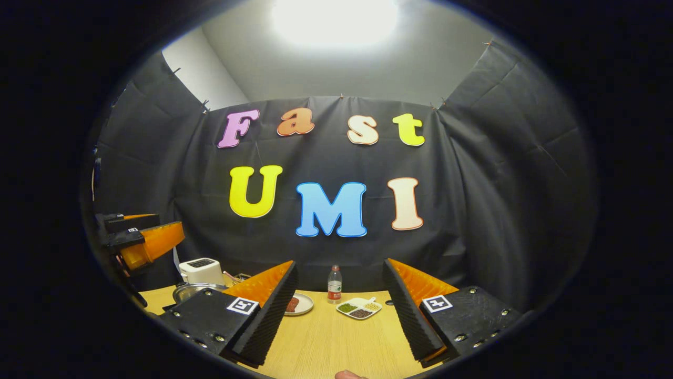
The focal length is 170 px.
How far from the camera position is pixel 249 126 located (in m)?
0.922

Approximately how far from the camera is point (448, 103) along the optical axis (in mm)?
738

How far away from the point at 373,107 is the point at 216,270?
136.5 centimetres

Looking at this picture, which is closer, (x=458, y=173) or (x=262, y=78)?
(x=458, y=173)

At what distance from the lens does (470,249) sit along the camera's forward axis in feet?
1.775

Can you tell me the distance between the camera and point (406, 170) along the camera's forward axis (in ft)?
2.707

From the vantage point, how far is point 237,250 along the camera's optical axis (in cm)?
74.7

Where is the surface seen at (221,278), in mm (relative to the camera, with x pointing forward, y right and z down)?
(557, -558, 456)

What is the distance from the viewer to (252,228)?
78.1 cm

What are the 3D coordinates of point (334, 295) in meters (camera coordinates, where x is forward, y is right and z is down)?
(0.590, -0.014, 0.484)

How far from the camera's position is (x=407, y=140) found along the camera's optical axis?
0.858 m

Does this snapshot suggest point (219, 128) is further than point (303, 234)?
Yes

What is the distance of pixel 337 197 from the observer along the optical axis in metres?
0.817

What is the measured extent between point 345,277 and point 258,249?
0.468 m

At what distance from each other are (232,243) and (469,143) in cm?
137.7

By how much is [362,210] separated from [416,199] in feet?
0.930

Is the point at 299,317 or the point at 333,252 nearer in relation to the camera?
the point at 299,317

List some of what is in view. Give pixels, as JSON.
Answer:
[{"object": "tabletop", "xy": [336, 336]}]
